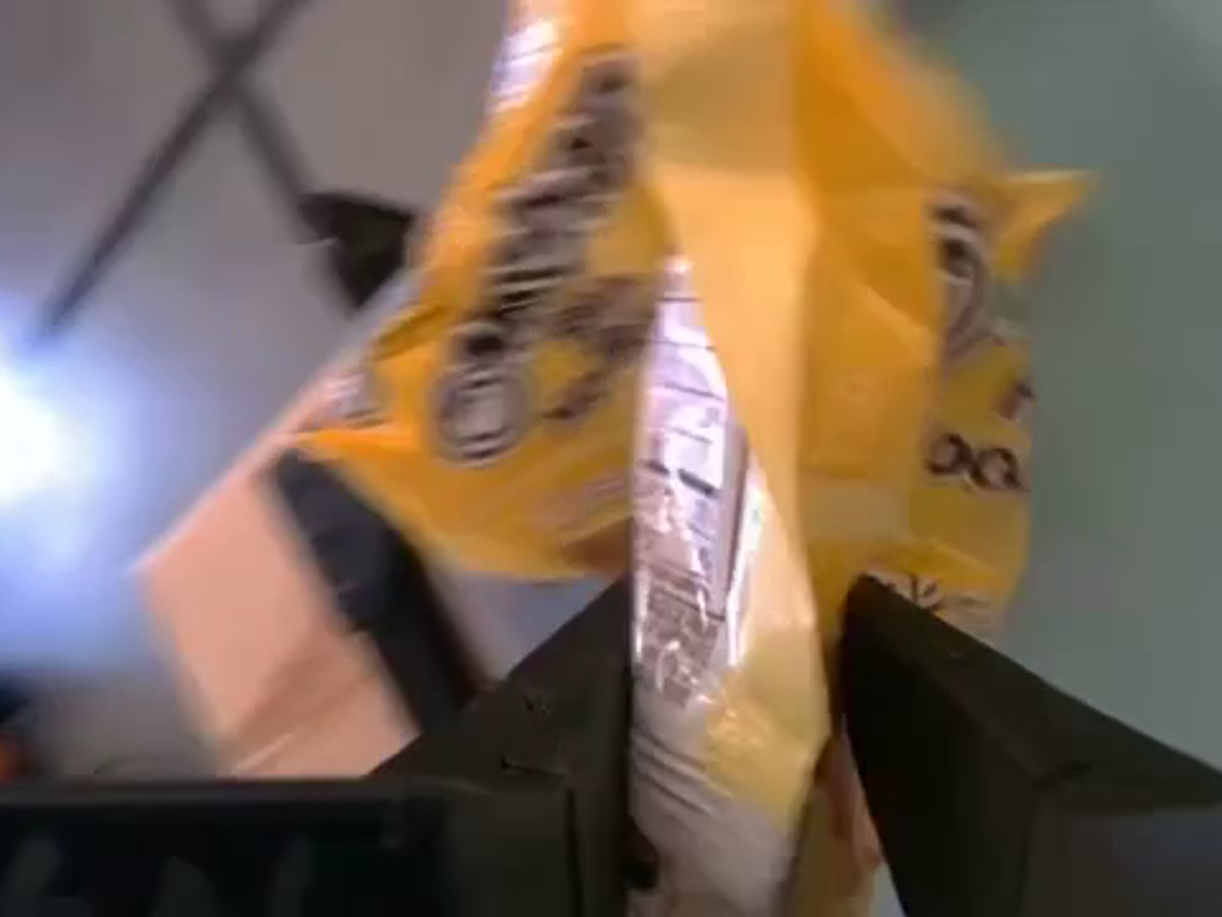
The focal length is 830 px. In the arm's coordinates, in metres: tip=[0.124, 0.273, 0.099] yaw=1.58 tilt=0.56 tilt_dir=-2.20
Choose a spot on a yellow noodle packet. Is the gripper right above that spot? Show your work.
Yellow noodle packet: at (716, 383)
Spot straight below the gripper: (903, 534)
Error right in the image ≈ 0.004 m
Error up in the image ≈ 0.028 m
Image right, in the arm's axes = (cos(yaw), sin(yaw)) = (cos(1.58), sin(1.58)) = (-0.009, 1.000)
Image up, in the arm's axes = (-sin(yaw), cos(yaw)) = (-1.000, -0.009)
Move = error right × image right + error up × image up = 0.004 × (-0.009, 1.000) + 0.028 × (-1.000, -0.009) = (-0.028, 0.004) m
Goal = tip + move = (0.124, 0.273) + (-0.028, 0.004) = (0.096, 0.277) m
Length of the move = √((-0.028)² + 0.004²) = 0.028 m
Lined up (within 0.02 m)? 0.028 ≥ 0.02, so no
